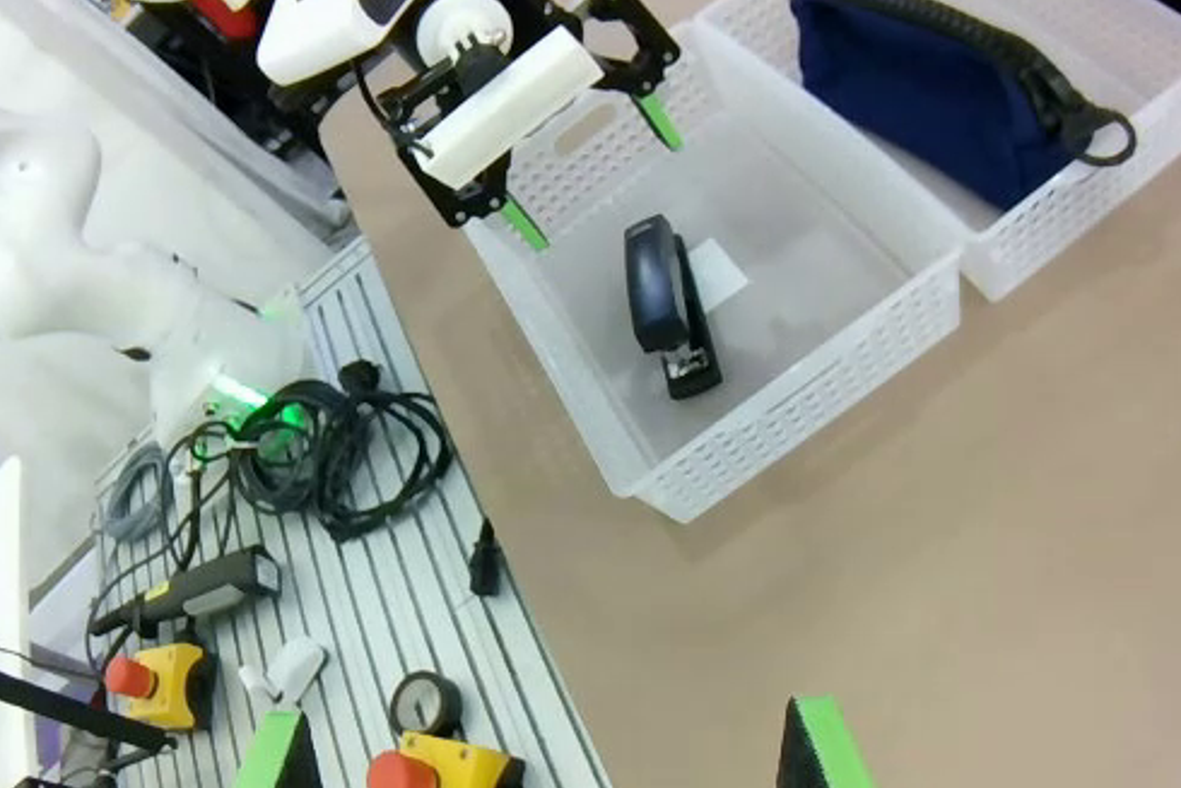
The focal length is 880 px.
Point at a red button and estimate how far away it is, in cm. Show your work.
Position in the image: (403, 779)
Endpoints: (367, 779), (437, 779)
Size in the image = 437 - 367 = 70 px
Real size ~ 4.8 cm
Distance = focal length * real size / size in the image = 880 * 4.8 / 70 = 60.3 cm
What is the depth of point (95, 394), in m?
2.005
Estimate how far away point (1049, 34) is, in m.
0.466
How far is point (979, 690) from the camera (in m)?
0.363
